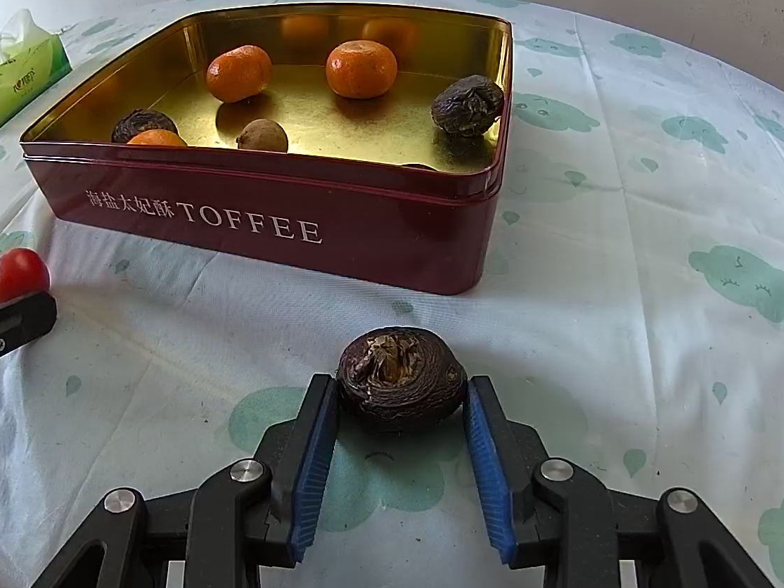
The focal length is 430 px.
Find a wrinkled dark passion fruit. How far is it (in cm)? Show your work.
Location: (401, 378)
Opposite edges: (348, 404), (452, 352)
Size in pixels = √((452 − 348)² + (404 − 352)²) = 116 px
Physical size ≈ 3.2 cm
Distance from the camera = focal length × physical size ÷ size in pixels = 430 × 3.2 ÷ 116 = 11.9 cm
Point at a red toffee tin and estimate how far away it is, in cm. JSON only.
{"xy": [275, 224], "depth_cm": 14.6}
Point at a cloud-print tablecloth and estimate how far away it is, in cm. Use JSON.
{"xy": [720, 224], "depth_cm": 18.5}
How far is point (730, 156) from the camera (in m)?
0.232
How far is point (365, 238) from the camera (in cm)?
14.2
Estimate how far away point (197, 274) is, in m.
0.159
